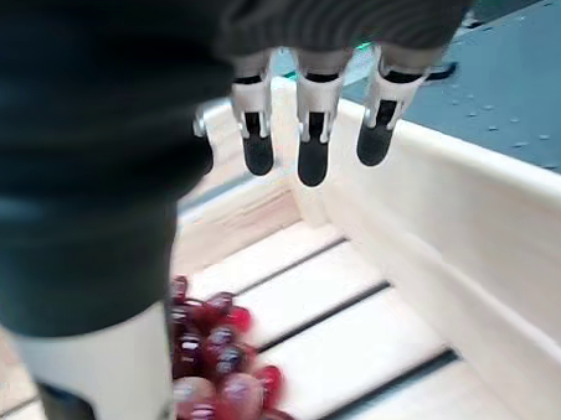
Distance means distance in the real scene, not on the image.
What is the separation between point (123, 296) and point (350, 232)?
260 mm

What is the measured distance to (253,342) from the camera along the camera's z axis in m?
0.28

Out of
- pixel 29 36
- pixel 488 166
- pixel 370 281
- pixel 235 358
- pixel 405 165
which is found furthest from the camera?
pixel 370 281

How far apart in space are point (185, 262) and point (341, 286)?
0.482 ft

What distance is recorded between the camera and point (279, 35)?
70 mm

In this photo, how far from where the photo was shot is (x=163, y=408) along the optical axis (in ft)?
0.26

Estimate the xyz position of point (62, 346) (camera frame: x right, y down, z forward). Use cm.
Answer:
(-3.7, 2.3, 6.3)

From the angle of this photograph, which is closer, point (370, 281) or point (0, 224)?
point (0, 224)

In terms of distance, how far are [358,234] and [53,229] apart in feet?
0.85

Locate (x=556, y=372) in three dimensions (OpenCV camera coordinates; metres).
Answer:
(0.107, 0.063, 0.149)

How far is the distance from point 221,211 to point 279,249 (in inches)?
2.52

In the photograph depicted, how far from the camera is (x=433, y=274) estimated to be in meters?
0.21

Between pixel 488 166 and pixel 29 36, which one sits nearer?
pixel 29 36

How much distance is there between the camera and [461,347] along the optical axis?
0.21 metres

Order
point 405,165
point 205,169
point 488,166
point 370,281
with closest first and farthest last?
1. point 205,169
2. point 488,166
3. point 405,165
4. point 370,281

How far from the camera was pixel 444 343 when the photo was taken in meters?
0.23

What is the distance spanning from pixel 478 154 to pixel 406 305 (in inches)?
5.48

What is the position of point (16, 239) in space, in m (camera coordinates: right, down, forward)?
(-0.036, 0.004, 0.053)

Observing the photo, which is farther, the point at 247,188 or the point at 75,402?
the point at 247,188

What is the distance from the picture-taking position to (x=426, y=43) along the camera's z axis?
89mm

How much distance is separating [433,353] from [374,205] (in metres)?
0.10

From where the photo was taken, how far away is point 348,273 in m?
0.30

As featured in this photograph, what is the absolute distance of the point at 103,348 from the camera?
0.07 m
